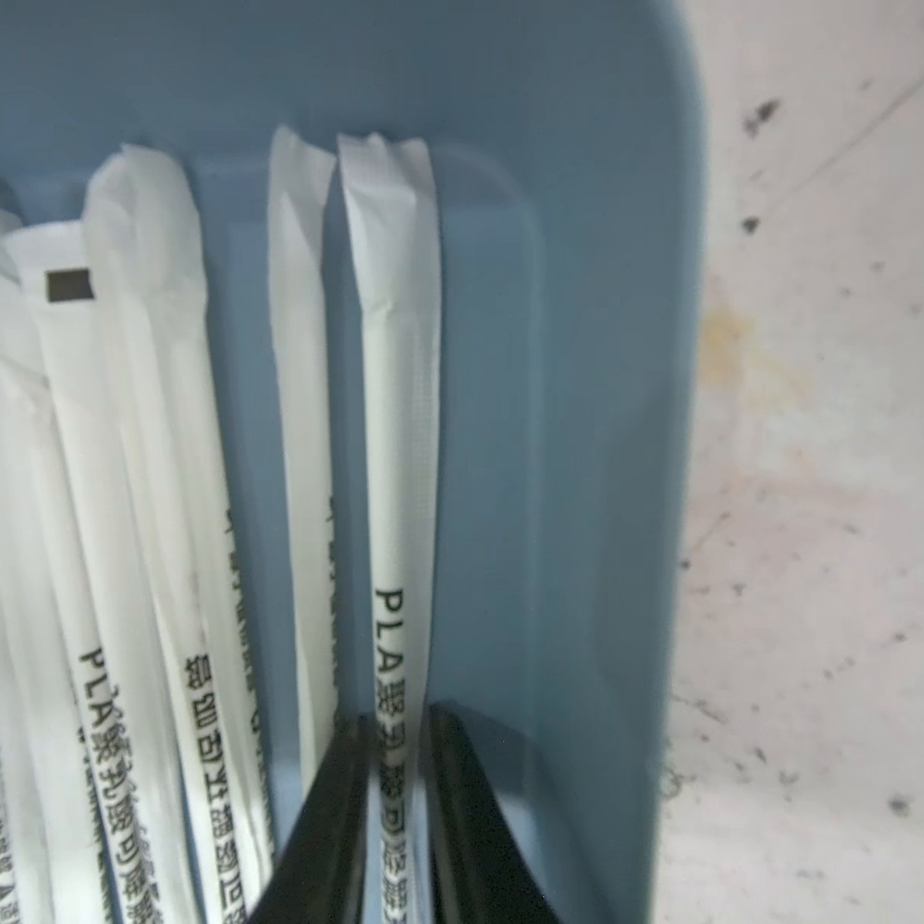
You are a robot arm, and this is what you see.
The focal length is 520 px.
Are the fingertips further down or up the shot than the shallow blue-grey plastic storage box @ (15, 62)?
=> Down
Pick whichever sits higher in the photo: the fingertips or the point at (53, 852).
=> The fingertips
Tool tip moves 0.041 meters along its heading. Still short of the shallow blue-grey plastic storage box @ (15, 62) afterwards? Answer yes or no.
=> No
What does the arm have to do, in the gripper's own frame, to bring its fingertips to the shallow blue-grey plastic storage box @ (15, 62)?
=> Left 1.9 inches, up 4.0 inches and forward 0.7 inches
